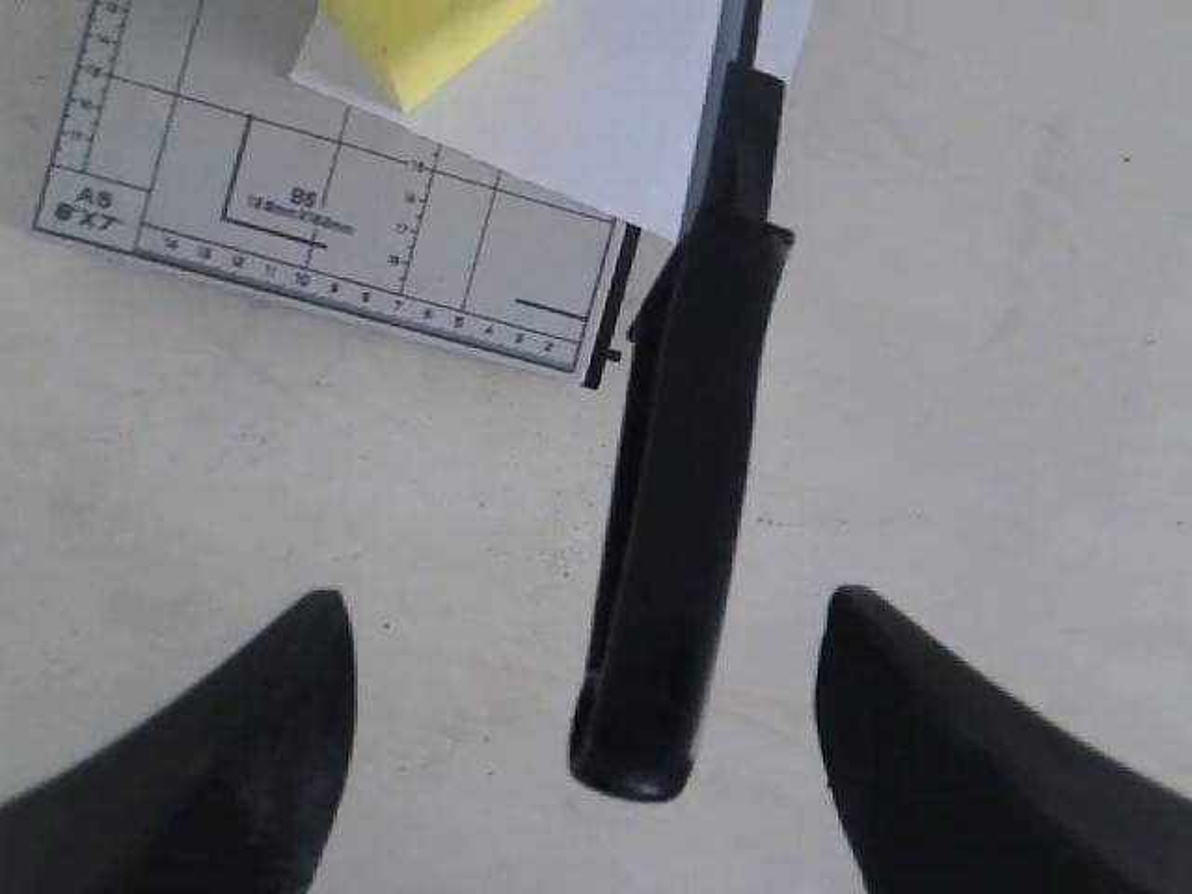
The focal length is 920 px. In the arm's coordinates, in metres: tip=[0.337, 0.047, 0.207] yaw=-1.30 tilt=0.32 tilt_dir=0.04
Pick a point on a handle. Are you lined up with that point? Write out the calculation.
Handle: pixel (680, 503)
Going straight down, the gripper lands at: (588, 652)
Offset right in the image: about 0.008 m
Offset up in the image: about 0.023 m
Image right, in the arm's axes = (cos(yaw), sin(yaw)) = (cos(-1.30), sin(-1.30)) = (0.267, -0.964)
Image up, in the arm's axes = (-sin(yaw), cos(yaw)) = (0.964, 0.267)
Move = offset right * image right + offset up * image up = 0.008 * (0.267, -0.964) + 0.023 * (0.964, 0.267) = (0.024, -0.002) m
Target = tip + move = (0.337, 0.047) + (0.024, -0.002) = (0.361, 0.045) m
Distance to move = sqrt(0.024^2 + (-0.002)^2) = 0.024 m
Lined up (within 0.02 m)? 0.024 >= 0.02, so no
